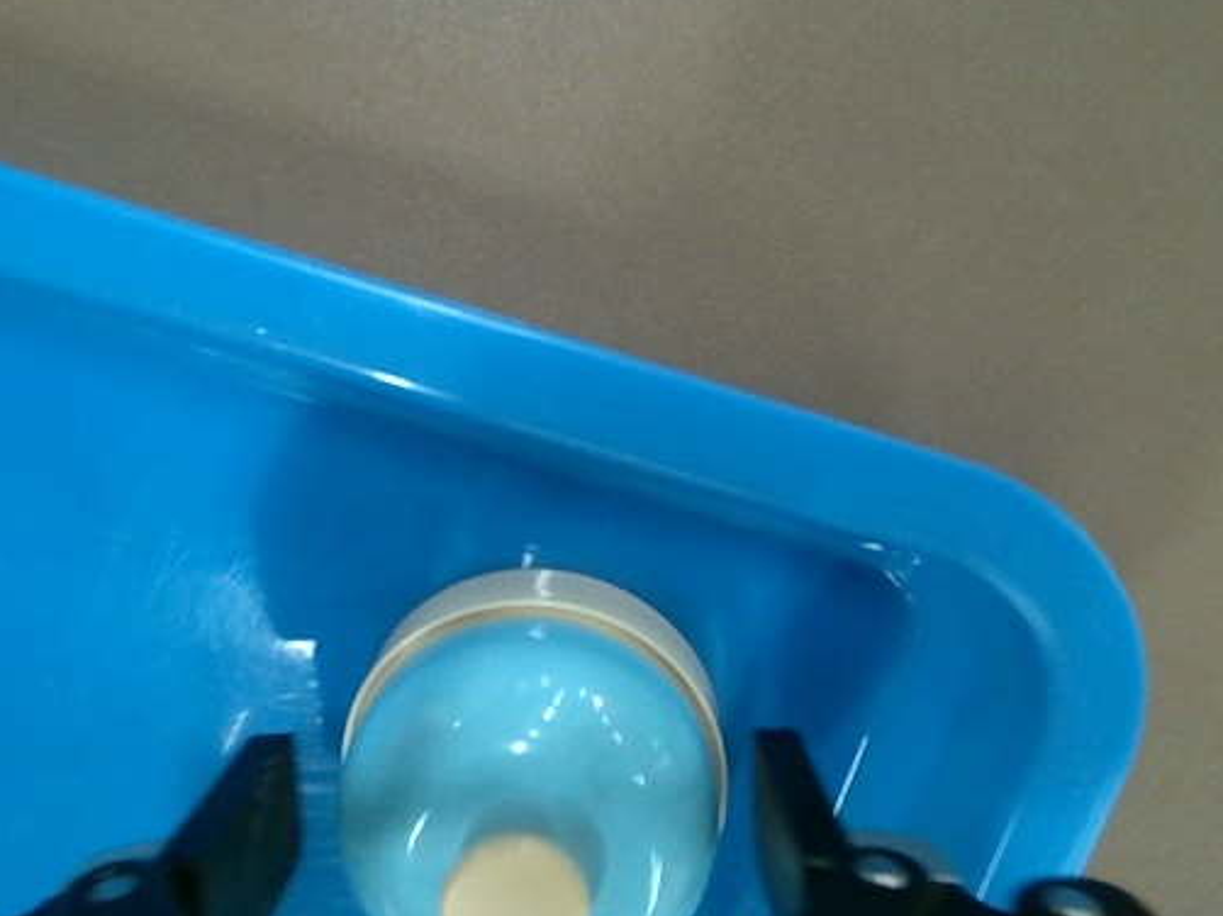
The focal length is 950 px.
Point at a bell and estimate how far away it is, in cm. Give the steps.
Position in the image: (534, 766)
Edges: (342, 783), (727, 783)
Span in pixels = 727 - 342 = 385 px
True span ≈ 5.7 cm
Depth = focal length · true span / span in pixels = 950 · 5.7 / 385 = 14.1 cm
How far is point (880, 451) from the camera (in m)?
0.127
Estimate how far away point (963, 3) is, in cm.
14.5
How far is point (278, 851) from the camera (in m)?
0.144
